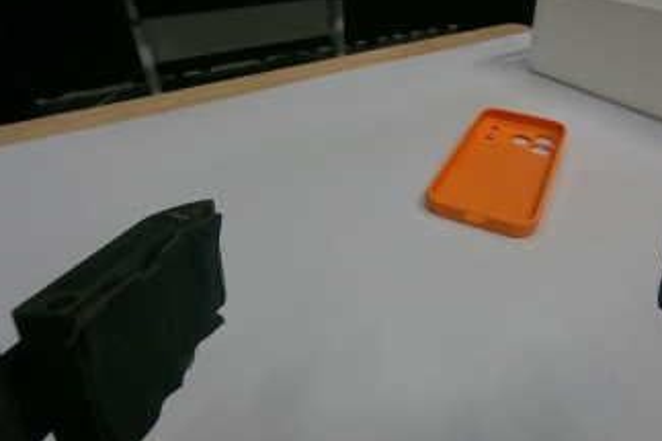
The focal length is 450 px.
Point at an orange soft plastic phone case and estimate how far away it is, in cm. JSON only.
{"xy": [488, 187], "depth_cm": 31.7}
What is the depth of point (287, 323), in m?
0.218
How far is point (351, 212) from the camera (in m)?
0.291
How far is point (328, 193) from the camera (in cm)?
30.7
